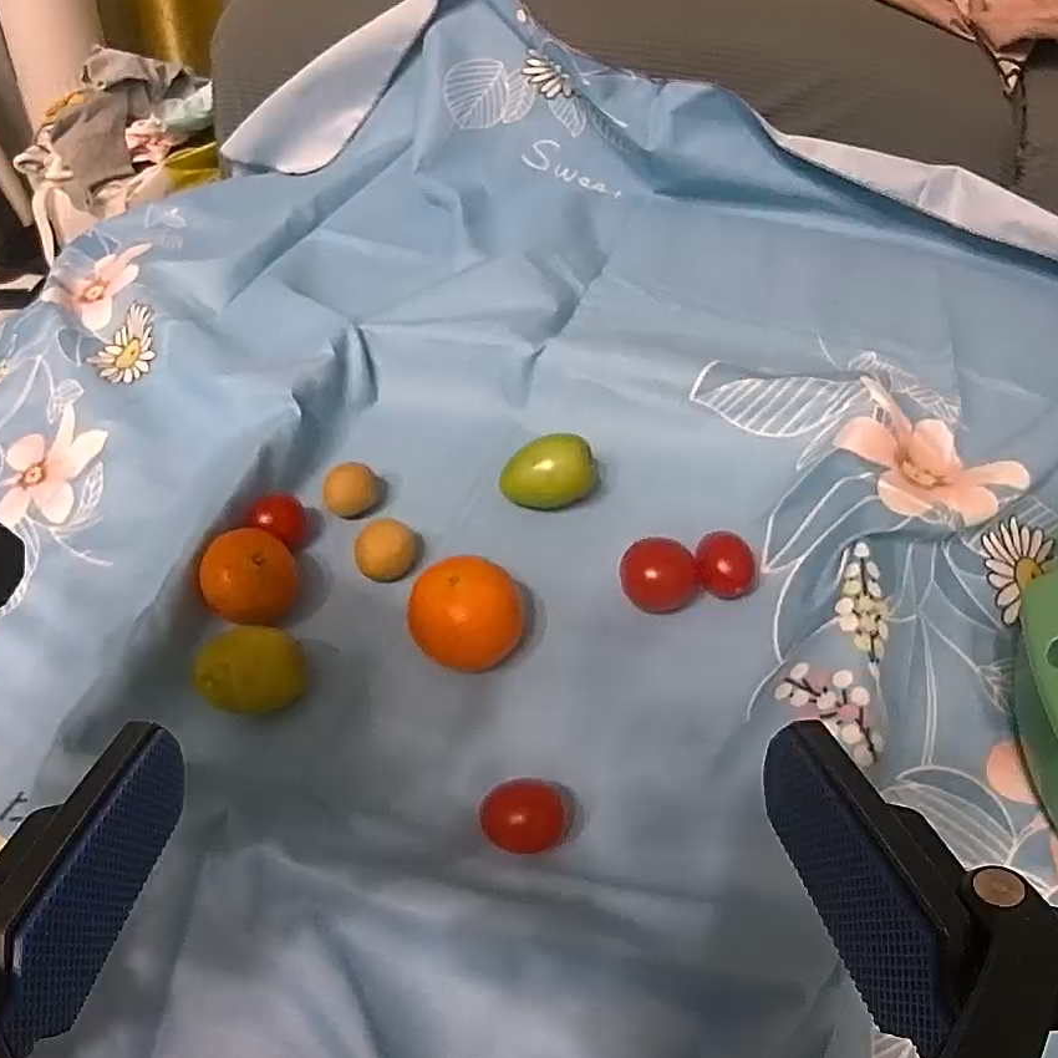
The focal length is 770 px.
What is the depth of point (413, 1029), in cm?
20.2
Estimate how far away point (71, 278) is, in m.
0.54
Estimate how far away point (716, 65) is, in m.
0.51
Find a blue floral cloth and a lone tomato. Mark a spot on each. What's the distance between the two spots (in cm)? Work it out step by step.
Blue floral cloth: at (608, 309), depth ~ 44.7 cm
Lone tomato: at (523, 815), depth ~ 23.9 cm
Gap in the image plane ~ 23.2 cm
Depth gap = 44.7 - 23.9 = 20.8 cm
Straight-line distance = sqrt(gap in the image plane**2 + depth gap**2) = sqrt(23.2**2 + 20.8**2) = 31.2 cm
